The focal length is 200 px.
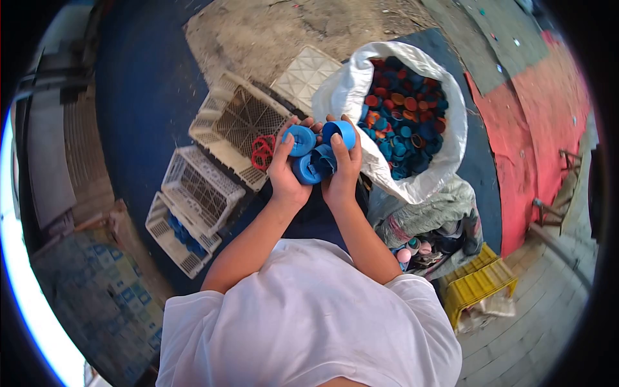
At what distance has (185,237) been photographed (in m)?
1.125

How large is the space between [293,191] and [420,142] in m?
0.399

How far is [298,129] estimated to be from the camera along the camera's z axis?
31.9 cm

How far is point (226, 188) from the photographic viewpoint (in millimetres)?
891

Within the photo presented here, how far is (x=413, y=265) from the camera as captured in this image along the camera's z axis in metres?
0.799

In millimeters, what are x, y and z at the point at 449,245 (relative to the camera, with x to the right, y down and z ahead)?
(658, 227, 688)

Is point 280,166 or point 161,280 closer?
point 280,166

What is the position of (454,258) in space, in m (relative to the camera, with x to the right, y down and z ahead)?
(0.696, 0.293, 0.672)

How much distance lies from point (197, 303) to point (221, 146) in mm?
778

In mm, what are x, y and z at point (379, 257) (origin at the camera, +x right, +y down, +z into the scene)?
(156, 129, 367)

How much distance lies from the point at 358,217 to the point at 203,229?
0.867 metres

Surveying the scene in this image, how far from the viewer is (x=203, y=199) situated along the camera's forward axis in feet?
3.375

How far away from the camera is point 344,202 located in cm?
33.9

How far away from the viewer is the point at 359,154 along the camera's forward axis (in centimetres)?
34.4

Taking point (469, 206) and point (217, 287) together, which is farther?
point (469, 206)

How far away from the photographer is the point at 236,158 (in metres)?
0.898

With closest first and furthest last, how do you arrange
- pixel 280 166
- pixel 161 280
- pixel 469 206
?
pixel 280 166
pixel 469 206
pixel 161 280

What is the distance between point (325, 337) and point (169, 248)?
51.39 inches

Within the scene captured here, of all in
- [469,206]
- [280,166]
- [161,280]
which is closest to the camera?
[280,166]

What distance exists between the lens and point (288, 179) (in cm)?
32.2

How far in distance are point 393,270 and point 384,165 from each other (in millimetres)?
229

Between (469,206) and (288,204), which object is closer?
(288,204)

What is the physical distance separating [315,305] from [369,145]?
1.088 ft
